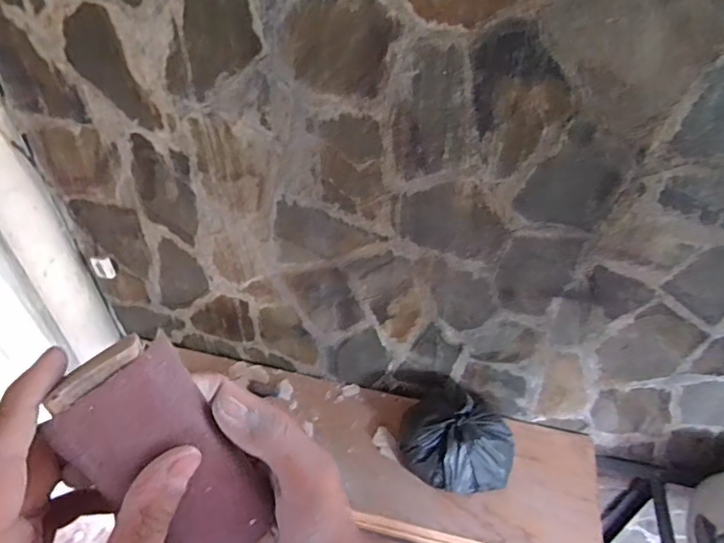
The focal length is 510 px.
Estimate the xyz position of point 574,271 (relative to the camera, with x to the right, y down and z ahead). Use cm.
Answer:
(37.9, 0.0, 90.1)

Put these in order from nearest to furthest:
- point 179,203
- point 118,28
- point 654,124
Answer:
point 654,124
point 118,28
point 179,203

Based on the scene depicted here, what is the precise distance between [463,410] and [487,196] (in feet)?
1.656

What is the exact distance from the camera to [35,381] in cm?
19.5

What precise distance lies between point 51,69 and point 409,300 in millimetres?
749

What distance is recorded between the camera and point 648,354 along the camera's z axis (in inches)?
39.63

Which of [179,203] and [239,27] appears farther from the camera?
[179,203]

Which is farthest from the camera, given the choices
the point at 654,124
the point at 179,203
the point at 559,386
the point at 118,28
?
the point at 559,386

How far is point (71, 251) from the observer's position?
115.0 cm

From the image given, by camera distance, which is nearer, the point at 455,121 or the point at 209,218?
the point at 455,121

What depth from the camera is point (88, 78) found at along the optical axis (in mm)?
867

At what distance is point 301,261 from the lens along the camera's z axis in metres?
1.037

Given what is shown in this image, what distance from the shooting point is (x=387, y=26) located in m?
0.694

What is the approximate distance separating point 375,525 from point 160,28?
94.2 cm

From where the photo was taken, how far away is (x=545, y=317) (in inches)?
39.08

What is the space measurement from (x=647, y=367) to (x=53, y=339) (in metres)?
1.344

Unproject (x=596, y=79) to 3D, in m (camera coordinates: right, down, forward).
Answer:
(0.307, -0.250, 0.659)

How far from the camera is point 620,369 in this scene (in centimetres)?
105.7

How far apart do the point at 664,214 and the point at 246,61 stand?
677 mm

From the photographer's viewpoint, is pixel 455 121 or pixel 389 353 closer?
pixel 455 121

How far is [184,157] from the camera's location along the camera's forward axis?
93.1 cm

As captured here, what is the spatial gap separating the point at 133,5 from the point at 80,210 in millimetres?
489

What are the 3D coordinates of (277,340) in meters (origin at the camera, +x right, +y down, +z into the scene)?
(-0.201, 0.165, 1.240)
